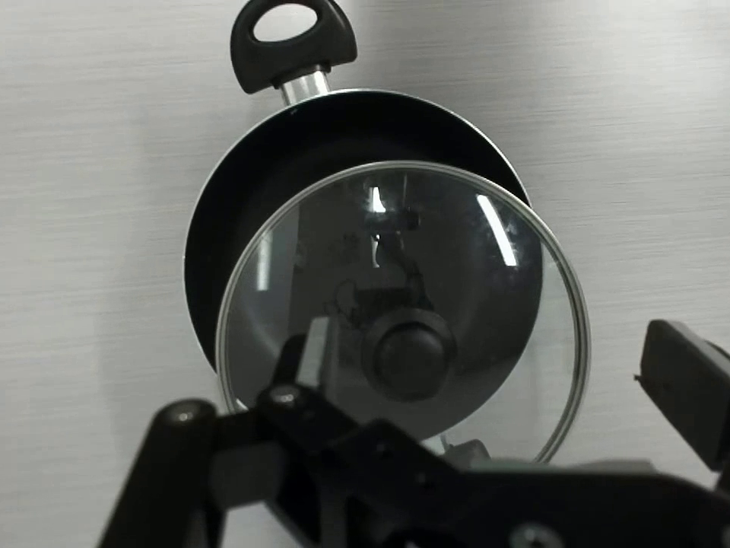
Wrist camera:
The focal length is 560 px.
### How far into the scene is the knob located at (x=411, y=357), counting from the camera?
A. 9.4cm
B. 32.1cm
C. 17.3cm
B.

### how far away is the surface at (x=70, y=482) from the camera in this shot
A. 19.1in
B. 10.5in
A.

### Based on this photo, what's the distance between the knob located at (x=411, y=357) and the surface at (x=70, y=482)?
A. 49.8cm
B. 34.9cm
B.

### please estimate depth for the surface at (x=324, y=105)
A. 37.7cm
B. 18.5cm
A.

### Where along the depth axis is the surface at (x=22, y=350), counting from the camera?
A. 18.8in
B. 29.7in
A.

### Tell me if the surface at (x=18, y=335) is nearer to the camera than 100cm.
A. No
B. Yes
B.

